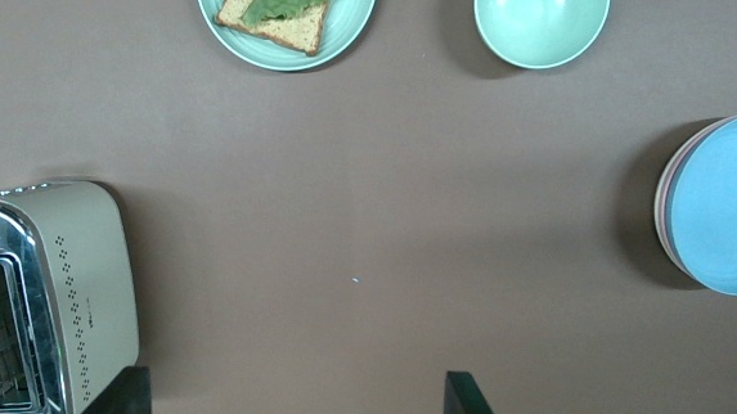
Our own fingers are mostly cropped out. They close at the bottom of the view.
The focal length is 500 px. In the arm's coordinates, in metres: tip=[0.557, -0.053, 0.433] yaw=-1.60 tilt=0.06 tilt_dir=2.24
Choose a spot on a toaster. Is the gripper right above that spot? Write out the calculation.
Toaster: pixel (25, 314)
Spot straight below the gripper: (336, 217)
Gap right in the picture ≈ -0.277 m
Gap up in the picture ≈ -0.061 m
Picture right, in the arm's axes = (cos(yaw), sin(yaw)) = (cos(-1.60), sin(-1.60)) = (-0.029, -1.000)
Picture up, in the arm's axes = (-sin(yaw), cos(yaw)) = (1.000, -0.029)
Move = gap right × picture right + gap up × picture up = -0.277 × (-0.029, -1.000) + (-0.061) × (1.000, -0.029) = (-0.053, 0.279) m
Goal = tip + move = (0.557, -0.053) + (-0.053, 0.279) = (0.504, 0.226) m
Length of the move = √((-0.053)² + 0.279²) = 0.284 m
Lined up (within 0.02 m)? 0.284 ≥ 0.02, so no
